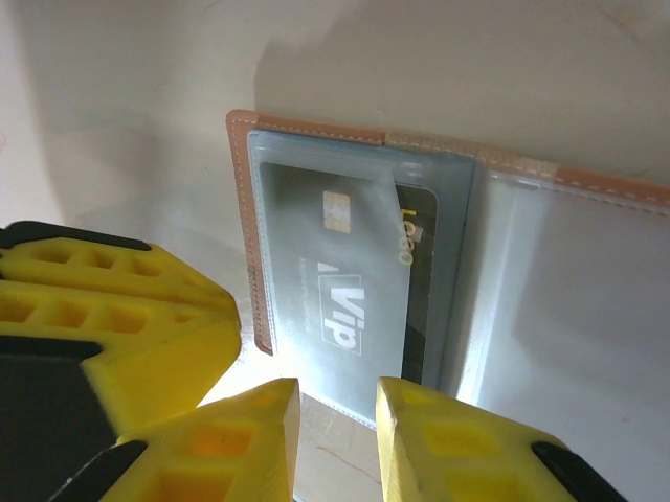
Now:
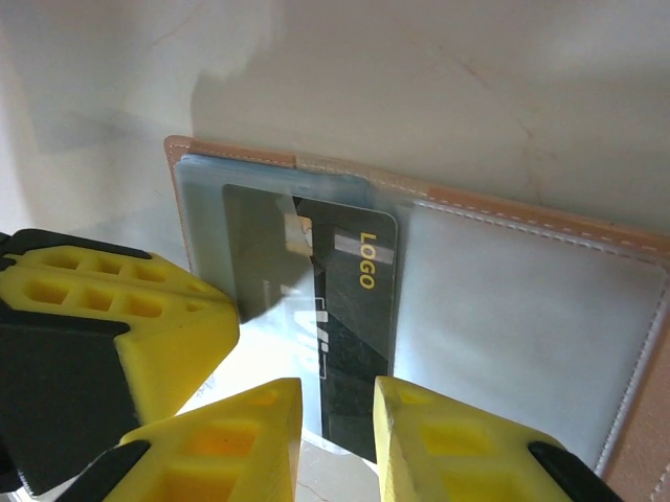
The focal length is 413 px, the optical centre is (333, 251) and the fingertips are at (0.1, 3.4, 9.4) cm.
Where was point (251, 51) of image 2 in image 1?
[335, 16]
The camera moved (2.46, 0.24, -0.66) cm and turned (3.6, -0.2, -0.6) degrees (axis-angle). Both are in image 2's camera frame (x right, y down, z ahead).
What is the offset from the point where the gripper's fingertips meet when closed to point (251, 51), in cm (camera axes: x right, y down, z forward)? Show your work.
Match in image 1: (335, 16)
Lens distortion: small
Corrected for the turn = (335, 16) rotated by (-3.6, 0.2, 0.6) degrees = (339, 49)
Shift in x = 339 − 251 = 88 px
Pixels from centre = 339 − 333 = 6 px
Depth = (focal length × move right − pixels from centre × move ahead) / shift = (413 × 2.46 − 6 × (-0.66)) / 88 = (1015.98 − (-3.96)) / 88 = 1019.94 / 88 = 11.6 cm
Right of the camera = (x − centre x) × depth / focal length = (251 − 333) × 11.6 / 413 = -2.3 cm
Down from the camera = (y − centre y) × depth / focal length = (51 − 251) × 11.6 / 413 = -5.6 cm
From the fingertips = (right, down, depth) − fingertips = (-2.3, -5.6, 11.6) − (0.1, 3.4, 9.4) = (-2.4, -9.0, 2.2) cm
If I closed now, would that point be between the fingertips? no
